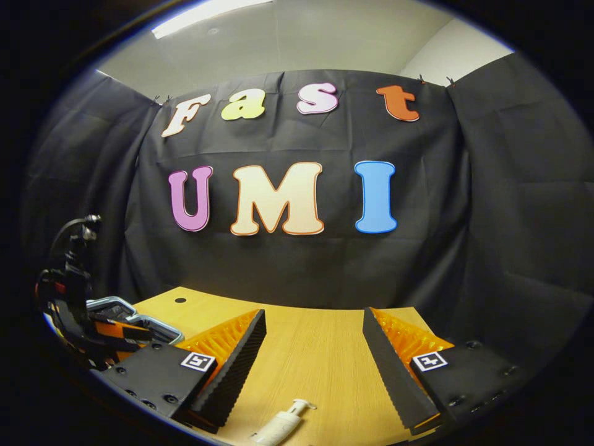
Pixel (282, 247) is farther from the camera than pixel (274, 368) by 40.1 cm.
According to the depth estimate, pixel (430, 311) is 65.5 cm from the camera.
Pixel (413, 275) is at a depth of 67.1 cm.
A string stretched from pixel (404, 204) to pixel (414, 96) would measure 67.3 cm.
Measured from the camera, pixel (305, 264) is 74.5 cm away.
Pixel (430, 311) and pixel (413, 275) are 24.8 cm apart.
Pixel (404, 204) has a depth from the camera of 67.4 cm.
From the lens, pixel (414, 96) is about 66.9 cm away.
